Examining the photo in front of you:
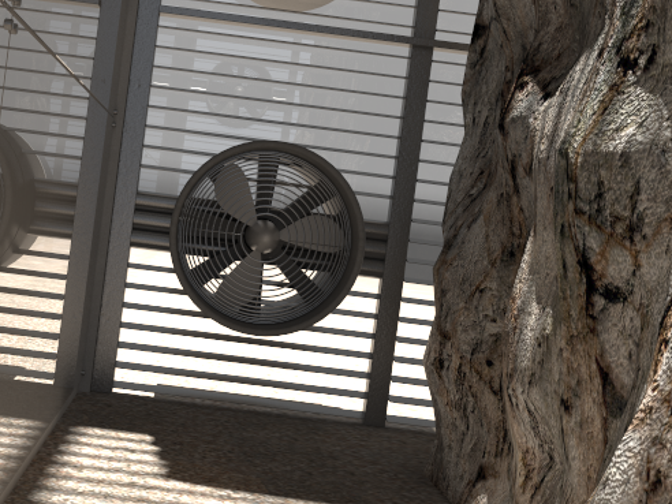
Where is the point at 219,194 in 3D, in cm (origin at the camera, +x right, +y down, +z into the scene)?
(-100, -49, 1037)

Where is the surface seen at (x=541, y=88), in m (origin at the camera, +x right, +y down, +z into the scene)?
(1.25, -1.01, 7.59)

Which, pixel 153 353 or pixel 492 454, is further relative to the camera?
pixel 153 353

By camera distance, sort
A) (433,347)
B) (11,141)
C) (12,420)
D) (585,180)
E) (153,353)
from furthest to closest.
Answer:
(153,353) > (433,347) > (12,420) > (585,180) > (11,141)

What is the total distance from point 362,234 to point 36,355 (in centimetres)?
349

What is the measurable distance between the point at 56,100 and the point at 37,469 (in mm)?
2532

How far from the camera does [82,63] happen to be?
25.3ft

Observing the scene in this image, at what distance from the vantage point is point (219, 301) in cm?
1022

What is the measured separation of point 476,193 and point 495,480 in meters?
2.17

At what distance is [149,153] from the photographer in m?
11.2

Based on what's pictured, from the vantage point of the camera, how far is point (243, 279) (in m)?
10.2

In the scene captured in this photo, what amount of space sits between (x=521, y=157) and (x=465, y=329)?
4.38ft

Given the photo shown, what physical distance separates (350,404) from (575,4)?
17.0 ft

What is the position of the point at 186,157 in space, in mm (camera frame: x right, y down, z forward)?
(-1399, -883, 11254)

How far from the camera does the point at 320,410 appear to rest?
1132cm

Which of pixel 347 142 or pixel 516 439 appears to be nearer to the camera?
pixel 516 439

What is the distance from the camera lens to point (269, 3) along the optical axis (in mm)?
11293

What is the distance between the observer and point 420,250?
11536 millimetres

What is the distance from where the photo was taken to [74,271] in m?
8.93

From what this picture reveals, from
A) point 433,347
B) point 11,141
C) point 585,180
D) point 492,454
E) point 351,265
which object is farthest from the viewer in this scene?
point 351,265

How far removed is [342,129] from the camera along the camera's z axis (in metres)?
11.3

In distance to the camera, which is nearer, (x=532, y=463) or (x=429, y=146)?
(x=532, y=463)

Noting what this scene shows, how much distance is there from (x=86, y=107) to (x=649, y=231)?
4.31 metres
